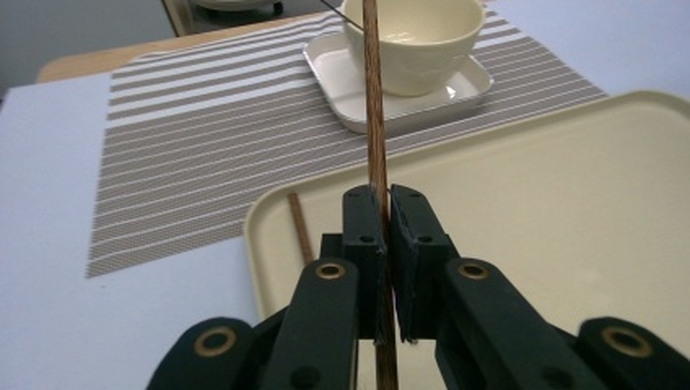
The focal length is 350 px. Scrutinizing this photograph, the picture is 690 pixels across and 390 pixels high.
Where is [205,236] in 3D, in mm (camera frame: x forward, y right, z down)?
(238, -95, 28)

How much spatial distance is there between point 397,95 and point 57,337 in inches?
11.57

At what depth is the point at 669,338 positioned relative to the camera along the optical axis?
0.623 ft

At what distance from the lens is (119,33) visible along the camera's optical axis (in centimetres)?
120.5

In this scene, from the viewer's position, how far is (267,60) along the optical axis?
1.225ft

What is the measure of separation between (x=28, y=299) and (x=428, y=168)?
0.275 meters

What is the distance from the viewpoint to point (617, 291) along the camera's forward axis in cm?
20.7

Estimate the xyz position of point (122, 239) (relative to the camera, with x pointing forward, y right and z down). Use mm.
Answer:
(238, -151, 30)

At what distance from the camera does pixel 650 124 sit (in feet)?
0.975

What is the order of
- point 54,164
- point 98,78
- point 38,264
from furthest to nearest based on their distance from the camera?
point 98,78 > point 54,164 > point 38,264

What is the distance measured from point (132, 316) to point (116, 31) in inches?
53.12

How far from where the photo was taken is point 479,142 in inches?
11.00

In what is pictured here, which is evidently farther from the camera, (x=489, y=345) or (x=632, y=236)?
(x=632, y=236)

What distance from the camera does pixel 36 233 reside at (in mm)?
243

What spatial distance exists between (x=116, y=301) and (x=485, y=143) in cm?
28.0

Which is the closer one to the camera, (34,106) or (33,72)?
(34,106)

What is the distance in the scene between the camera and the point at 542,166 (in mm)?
269

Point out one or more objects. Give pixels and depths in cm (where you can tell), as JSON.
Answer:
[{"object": "thin brown wooden chopstick", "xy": [371, 98]}, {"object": "beige plastic tray", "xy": [560, 202], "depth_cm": 24.8}]
